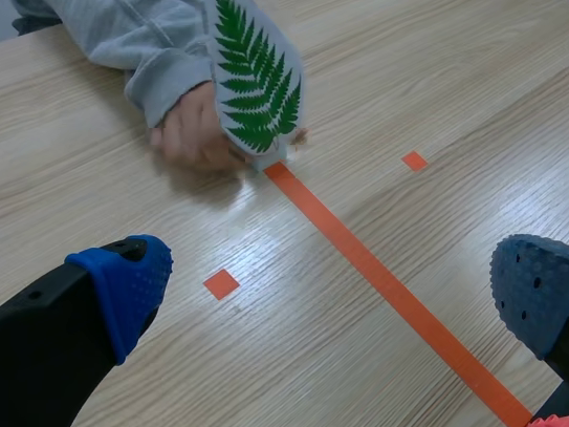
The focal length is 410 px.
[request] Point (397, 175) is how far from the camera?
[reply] 37.0 centimeters
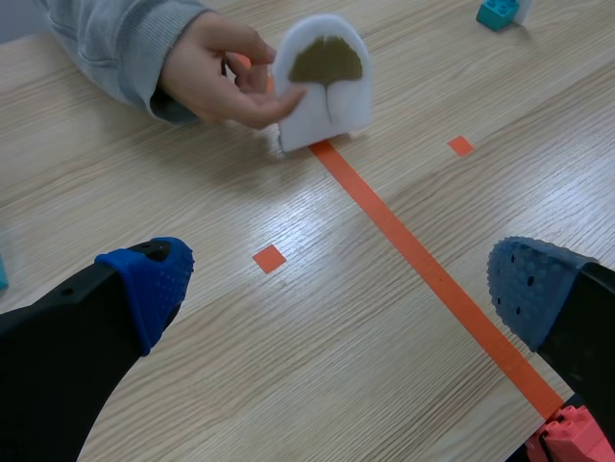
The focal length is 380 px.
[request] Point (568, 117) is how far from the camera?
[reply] 36.9 centimeters
